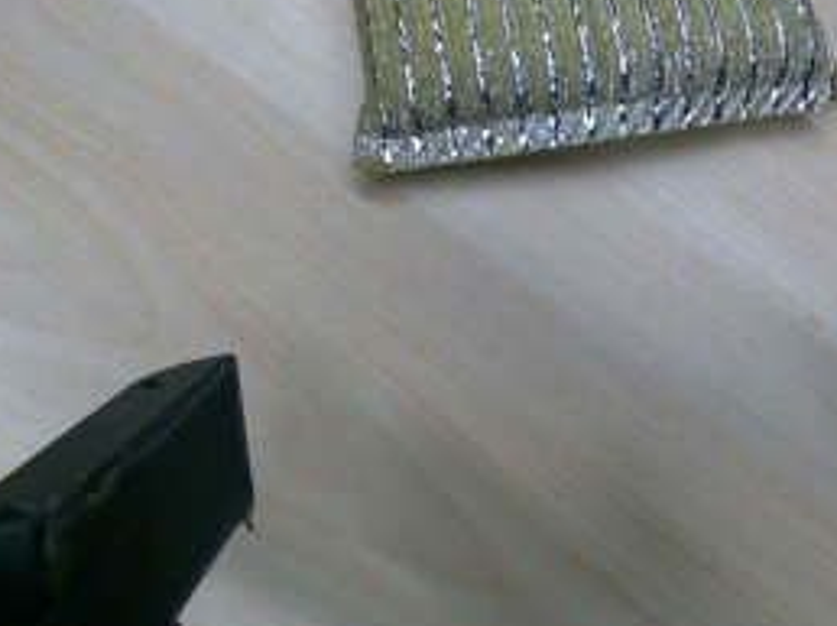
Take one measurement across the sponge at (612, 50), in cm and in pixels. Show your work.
True size: about 9.0 cm
Edges: (363, 62), (826, 40)
Size in the image = sqrt((826 - 363)^2 + (62 - 40)^2) = 464 px
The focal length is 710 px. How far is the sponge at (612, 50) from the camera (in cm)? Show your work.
Depth = focal length * true size / size in the image = 710 * 9.0 / 464 = 13.8 cm
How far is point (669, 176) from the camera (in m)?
0.14
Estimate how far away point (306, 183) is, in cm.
13.5
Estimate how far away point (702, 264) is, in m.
0.14
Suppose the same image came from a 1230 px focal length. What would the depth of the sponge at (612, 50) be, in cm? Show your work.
Depth = focal length * true size / size in the image = 1230 * 9.0 / 464 = 23.9 cm
